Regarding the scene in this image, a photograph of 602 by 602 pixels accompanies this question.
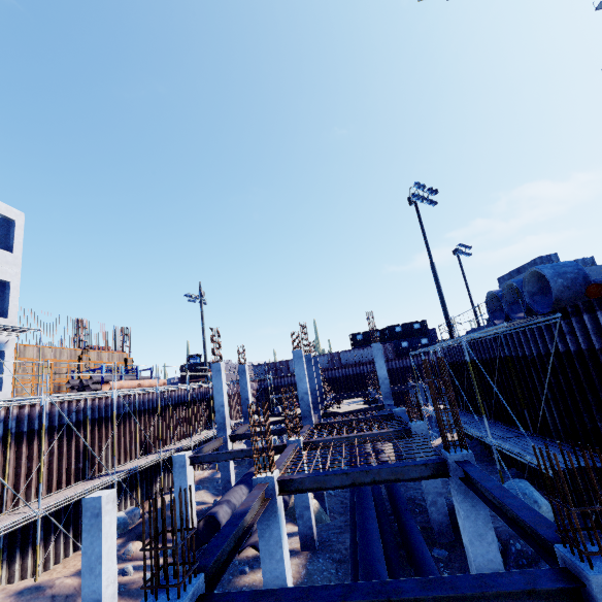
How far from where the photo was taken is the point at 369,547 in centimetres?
889

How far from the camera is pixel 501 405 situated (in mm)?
15534

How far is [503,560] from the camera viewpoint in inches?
408

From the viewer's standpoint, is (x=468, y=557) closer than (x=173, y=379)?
Yes

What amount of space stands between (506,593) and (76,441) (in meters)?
18.1

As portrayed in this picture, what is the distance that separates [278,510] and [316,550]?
5880 millimetres

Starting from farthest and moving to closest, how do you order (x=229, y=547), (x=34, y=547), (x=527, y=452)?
(x=34, y=547) → (x=527, y=452) → (x=229, y=547)

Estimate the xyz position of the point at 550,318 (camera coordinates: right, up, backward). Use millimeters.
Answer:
(7571, -506, -10302)

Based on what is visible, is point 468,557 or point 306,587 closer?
point 306,587

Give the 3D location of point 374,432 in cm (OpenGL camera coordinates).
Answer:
(292, -525, -1350)

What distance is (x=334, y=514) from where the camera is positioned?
17794mm

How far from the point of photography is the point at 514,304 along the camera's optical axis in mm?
14201

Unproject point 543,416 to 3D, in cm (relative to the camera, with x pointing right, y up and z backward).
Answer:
(862, -412, -1218)

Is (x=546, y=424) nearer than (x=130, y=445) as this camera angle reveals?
Yes

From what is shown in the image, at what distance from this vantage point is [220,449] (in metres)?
18.8

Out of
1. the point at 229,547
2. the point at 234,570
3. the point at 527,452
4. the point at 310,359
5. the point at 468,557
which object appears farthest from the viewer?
the point at 310,359

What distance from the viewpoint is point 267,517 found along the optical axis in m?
8.62

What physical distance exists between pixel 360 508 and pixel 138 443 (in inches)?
583

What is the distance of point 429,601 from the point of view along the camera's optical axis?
3.88 m

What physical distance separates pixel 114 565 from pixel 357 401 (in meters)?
20.8

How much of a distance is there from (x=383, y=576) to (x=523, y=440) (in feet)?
25.0

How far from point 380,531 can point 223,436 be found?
1050 centimetres

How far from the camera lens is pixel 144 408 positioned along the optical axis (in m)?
21.4
